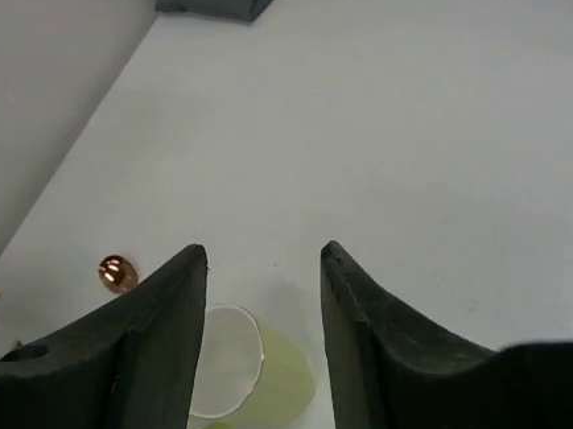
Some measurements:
Q: Tell me: the point at (234, 392) or the point at (530, 53), which is nearer the camera?
A: Comparing how far the point at (234, 392) and the point at (530, 53) are from the camera, the nearer is the point at (234, 392).
Q: What is the true 3D distance from the point at (370, 176) to the point at (530, 53)?
A: Measured in 3D, the distance from the point at (370, 176) to the point at (530, 53) is 7.7 in.
Q: Which of the two, the point at (303, 231) or the point at (17, 5), is further from the camera?
A: For the point at (303, 231) versus the point at (17, 5), the deeper object is the point at (17, 5).
Q: Determine whether the point at (370, 176) is located at a distance greater than 8.8 in from the camera.
A: yes
Q: Which of the point at (337, 147) or the point at (246, 93) is the shorter distance from the camera?
A: When the point at (337, 147) and the point at (246, 93) are compared by distance to the camera, the closer is the point at (337, 147).
